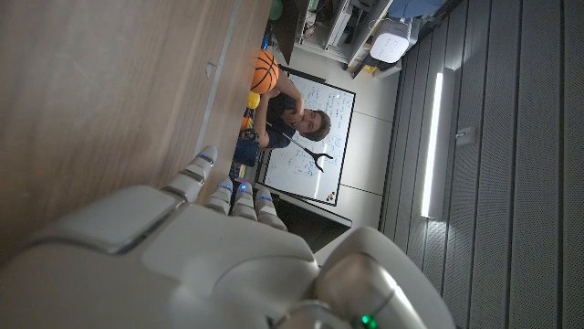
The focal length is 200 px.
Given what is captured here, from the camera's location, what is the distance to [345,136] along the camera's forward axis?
223.6cm

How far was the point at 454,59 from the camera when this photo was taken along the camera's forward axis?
192.9cm

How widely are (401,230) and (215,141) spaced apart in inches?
87.84

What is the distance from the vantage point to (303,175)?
211.1cm

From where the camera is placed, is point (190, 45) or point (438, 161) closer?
point (190, 45)

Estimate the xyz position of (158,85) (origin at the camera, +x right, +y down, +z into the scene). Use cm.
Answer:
(-9.6, -5.7, 14.9)

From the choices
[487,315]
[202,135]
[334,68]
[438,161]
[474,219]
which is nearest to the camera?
[202,135]

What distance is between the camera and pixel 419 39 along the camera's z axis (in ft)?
8.213

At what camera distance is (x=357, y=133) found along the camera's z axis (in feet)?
8.245

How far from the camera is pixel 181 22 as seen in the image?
15.9 cm

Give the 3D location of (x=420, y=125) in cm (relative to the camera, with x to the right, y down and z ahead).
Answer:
(140.9, -43.1, 215.7)

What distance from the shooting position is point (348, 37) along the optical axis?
236.2cm

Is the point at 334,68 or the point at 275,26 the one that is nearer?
the point at 275,26

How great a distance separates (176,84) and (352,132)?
2526mm

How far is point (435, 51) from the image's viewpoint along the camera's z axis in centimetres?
221.0

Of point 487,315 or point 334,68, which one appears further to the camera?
point 334,68

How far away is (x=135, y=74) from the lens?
124 millimetres

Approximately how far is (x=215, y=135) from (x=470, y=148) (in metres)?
1.982

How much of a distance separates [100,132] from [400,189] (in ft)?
8.194

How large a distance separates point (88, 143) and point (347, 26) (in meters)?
2.679

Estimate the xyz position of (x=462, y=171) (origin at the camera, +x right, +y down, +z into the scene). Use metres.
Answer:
(1.367, 0.014, 1.588)

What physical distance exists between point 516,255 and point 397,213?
1022 millimetres

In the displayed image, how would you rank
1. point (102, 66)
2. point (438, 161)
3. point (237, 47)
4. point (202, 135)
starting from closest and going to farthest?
point (102, 66), point (202, 135), point (237, 47), point (438, 161)
